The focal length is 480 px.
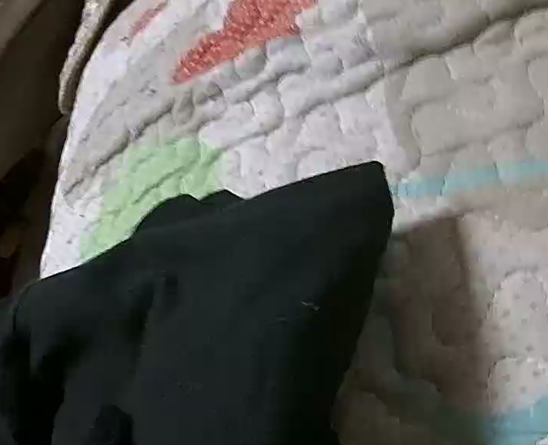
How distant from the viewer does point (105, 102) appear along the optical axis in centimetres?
30.6

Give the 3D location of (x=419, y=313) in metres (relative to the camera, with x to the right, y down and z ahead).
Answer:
(0.043, 0.025, 0.133)

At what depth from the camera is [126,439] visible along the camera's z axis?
10.1 centimetres

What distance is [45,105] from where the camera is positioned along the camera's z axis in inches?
18.42

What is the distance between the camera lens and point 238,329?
10.9 centimetres

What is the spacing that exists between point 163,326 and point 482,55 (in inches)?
5.54

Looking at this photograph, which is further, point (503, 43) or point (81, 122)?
point (81, 122)

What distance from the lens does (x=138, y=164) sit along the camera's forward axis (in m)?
0.246

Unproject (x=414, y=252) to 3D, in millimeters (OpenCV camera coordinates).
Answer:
(44, 8, 142)

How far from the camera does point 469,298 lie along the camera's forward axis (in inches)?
4.95

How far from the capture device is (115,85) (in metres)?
0.306

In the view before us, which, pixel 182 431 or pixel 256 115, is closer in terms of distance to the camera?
pixel 182 431

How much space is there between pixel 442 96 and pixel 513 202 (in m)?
0.048

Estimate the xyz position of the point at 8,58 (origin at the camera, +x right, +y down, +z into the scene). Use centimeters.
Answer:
(-26.1, -17.8, 40.8)

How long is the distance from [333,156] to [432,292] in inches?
2.54

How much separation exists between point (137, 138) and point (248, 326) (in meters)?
0.178

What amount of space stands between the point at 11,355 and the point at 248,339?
87mm

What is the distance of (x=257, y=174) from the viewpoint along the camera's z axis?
191mm

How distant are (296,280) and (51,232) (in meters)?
0.240

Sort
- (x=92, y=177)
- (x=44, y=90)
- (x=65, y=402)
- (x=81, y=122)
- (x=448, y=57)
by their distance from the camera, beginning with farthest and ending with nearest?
1. (x=44, y=90)
2. (x=81, y=122)
3. (x=92, y=177)
4. (x=448, y=57)
5. (x=65, y=402)

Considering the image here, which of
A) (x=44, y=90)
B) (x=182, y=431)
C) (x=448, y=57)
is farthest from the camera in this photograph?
(x=44, y=90)

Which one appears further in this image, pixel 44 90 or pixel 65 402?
pixel 44 90

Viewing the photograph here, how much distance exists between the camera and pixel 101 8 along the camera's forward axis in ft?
1.248
